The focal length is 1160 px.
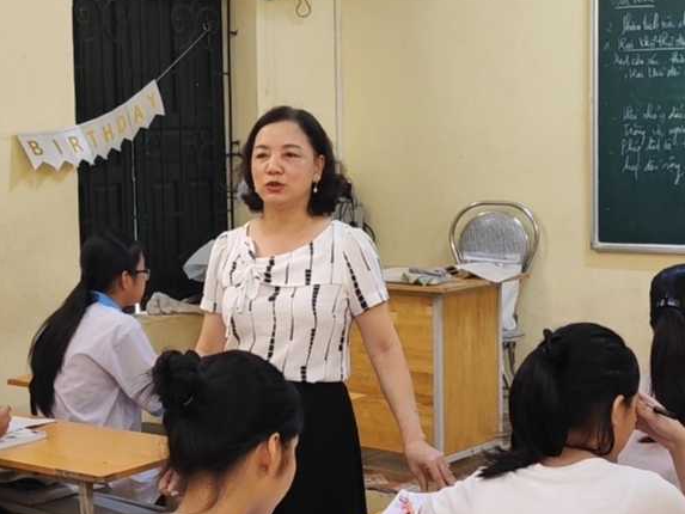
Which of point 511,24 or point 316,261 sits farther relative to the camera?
point 511,24

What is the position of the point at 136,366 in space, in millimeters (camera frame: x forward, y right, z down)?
(3381, -604, 321)

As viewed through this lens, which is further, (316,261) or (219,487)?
(316,261)

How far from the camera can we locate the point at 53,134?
485 cm

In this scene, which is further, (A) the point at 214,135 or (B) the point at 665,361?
(A) the point at 214,135

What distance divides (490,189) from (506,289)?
1.76ft

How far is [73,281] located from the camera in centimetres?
506

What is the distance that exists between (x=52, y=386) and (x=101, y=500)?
14.5 inches

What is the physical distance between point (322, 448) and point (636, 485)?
0.94 metres

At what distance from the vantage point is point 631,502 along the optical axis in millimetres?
1793

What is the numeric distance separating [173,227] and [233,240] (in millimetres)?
3099

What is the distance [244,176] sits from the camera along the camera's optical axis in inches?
109

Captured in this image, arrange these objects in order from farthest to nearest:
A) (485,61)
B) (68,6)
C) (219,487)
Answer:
(485,61), (68,6), (219,487)

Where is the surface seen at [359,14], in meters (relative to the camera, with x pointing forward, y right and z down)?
(6.27, 0.09, -1.30)

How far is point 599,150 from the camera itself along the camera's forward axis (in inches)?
215

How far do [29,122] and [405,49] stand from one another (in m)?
2.16

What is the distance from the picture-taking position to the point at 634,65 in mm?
5335

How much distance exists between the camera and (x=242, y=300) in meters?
2.59

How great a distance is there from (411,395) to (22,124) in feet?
8.80

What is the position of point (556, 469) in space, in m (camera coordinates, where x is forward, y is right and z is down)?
(1.87, 0.35, 0.34)

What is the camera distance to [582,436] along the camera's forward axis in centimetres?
188

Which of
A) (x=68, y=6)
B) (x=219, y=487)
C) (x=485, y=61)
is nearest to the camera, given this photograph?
(x=219, y=487)

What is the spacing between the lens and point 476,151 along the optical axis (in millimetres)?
5892
